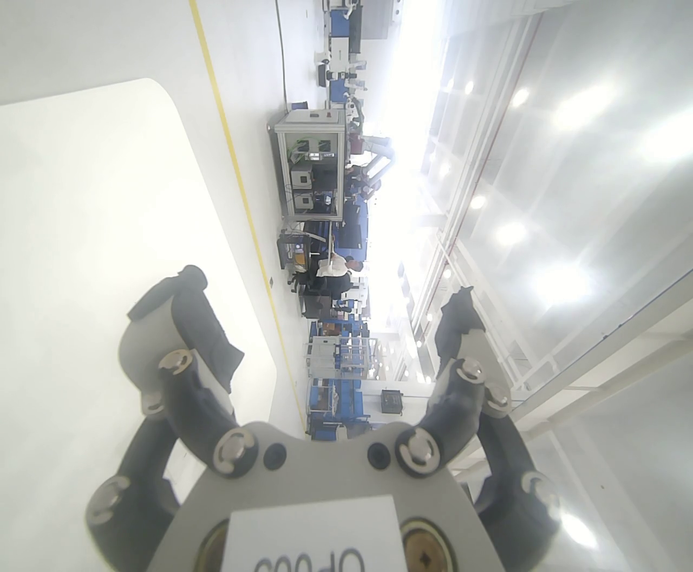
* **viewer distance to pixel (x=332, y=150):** 2.90 m
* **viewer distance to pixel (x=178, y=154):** 0.39 m
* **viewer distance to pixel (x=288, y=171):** 2.94 m
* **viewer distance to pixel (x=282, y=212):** 3.42 m
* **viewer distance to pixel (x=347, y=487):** 0.06 m
